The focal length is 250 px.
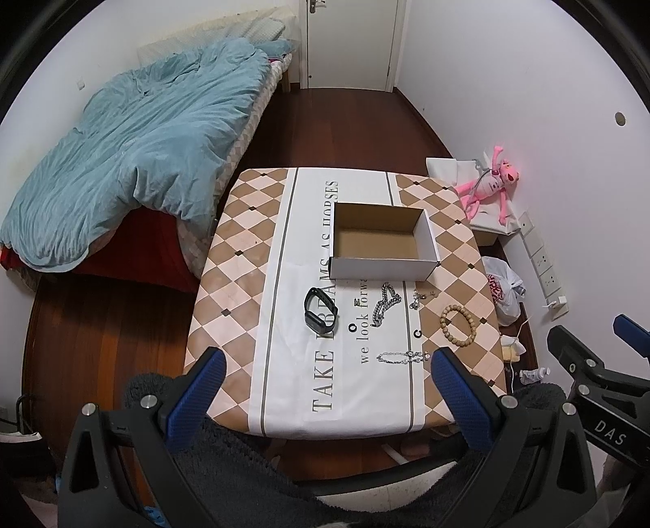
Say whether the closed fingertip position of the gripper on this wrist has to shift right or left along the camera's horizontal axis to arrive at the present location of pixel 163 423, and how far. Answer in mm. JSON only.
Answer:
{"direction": "left", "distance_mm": 52}

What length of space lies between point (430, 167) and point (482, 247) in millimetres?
447

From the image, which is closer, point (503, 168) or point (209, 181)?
point (209, 181)

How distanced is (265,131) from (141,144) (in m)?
1.31

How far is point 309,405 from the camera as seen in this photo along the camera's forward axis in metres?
0.34

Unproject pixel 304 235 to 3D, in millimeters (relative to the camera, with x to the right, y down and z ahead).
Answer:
(-44, -80, 488)

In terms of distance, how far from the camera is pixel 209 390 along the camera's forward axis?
9.1cm

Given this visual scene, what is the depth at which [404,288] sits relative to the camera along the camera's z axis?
437 mm

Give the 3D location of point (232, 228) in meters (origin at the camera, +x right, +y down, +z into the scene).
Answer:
(-0.199, -0.100, 0.494)

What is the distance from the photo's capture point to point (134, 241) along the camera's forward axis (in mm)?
532

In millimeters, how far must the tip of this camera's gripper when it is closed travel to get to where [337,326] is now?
276

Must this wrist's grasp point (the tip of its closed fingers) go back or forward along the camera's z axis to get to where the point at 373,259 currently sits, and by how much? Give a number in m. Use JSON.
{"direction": "forward", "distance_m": 0.253}

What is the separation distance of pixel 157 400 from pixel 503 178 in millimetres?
1157

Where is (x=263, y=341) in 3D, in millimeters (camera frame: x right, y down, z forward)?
(-102, 105, 384)

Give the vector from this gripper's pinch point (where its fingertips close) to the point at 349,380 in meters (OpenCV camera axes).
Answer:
(0.035, 0.125, 0.228)

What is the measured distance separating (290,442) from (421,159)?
5.384 ft

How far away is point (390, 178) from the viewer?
588 mm

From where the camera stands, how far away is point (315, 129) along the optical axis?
1.51 meters

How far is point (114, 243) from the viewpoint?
530 millimetres

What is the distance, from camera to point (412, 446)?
601 millimetres

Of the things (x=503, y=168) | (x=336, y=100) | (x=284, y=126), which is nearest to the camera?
(x=503, y=168)

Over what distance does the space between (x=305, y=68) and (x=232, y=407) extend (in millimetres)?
2620

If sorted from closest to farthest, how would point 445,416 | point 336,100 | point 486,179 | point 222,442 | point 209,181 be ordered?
point 222,442, point 445,416, point 209,181, point 486,179, point 336,100

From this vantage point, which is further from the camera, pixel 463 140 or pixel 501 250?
pixel 463 140

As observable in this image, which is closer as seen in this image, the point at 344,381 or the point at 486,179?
the point at 344,381

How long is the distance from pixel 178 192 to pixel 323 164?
1.02 m

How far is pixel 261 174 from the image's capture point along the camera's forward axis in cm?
58.3
